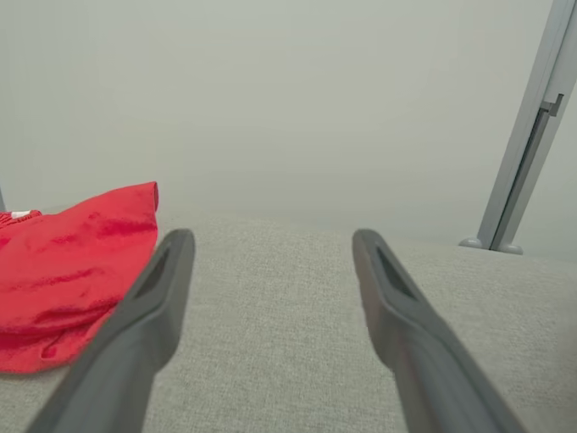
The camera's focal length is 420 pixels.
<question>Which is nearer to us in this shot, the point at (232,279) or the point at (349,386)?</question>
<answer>Measured from the camera, the closer of the point at (232,279) and the point at (349,386) is the point at (349,386).</answer>
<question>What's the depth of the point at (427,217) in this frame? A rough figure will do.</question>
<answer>The z-distance from the camera to the point at (427,217) is 29 in.</answer>
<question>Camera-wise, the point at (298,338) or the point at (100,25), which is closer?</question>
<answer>Between the point at (100,25) and the point at (298,338), the nearer to the camera turns out to be the point at (298,338).</answer>
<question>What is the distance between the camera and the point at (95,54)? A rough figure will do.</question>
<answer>From where the picture was taken, the point at (95,54) is about 28 in away.</answer>
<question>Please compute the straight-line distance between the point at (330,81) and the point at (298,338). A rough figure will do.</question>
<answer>The Euclidean distance from the point at (330,81) to the point at (298,338) measures 19 in.</answer>
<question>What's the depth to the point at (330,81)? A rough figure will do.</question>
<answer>The range from the camera to the point at (330,81) is 26 in.</answer>
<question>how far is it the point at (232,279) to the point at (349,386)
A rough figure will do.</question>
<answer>The real-world distance between the point at (232,279) and the point at (349,386) is approximately 5 in.</answer>
